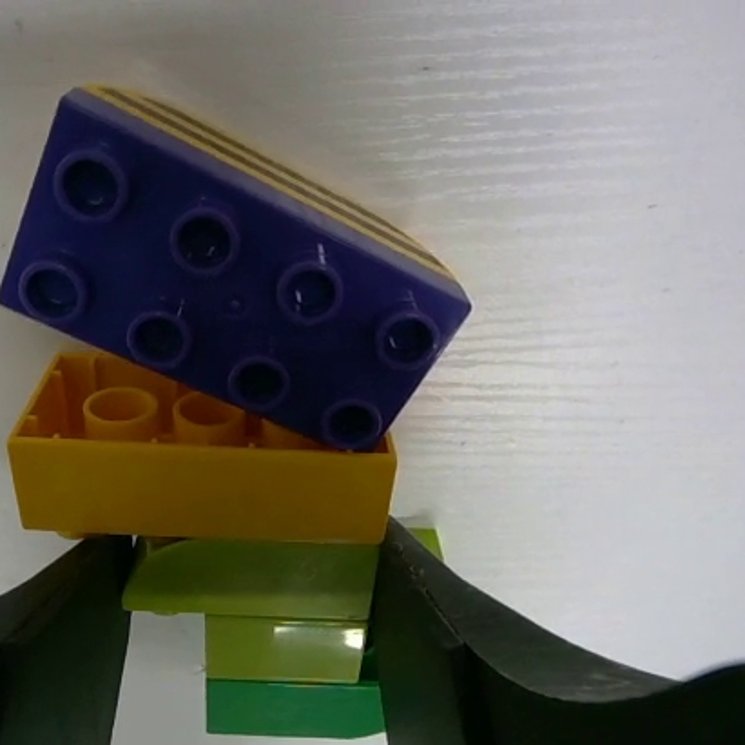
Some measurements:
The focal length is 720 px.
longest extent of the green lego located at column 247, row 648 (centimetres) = 3.1
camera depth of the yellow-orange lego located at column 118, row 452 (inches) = 4.5
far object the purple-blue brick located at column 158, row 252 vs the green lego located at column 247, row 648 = green lego
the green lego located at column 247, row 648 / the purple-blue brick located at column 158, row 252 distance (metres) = 0.083
